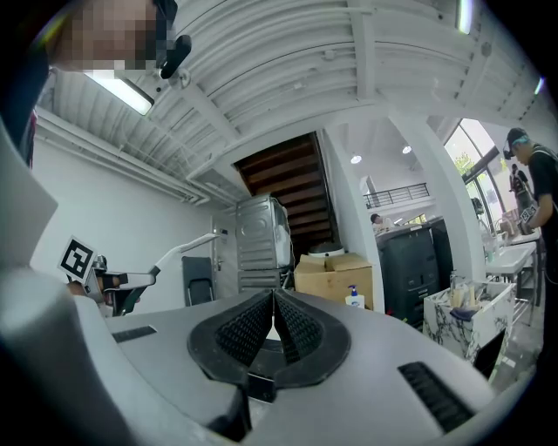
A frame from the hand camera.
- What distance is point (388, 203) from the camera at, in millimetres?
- I'd say 5691 millimetres.
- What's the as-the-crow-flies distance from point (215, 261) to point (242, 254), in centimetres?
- Around 164.9 centimetres, point to point.
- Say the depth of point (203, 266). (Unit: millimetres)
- Roughly 2162 millimetres from the viewpoint.
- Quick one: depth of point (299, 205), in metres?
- It's 2.463 metres away.
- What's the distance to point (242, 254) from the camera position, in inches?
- Close to 55.0 inches.
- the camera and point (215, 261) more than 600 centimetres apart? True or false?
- False.
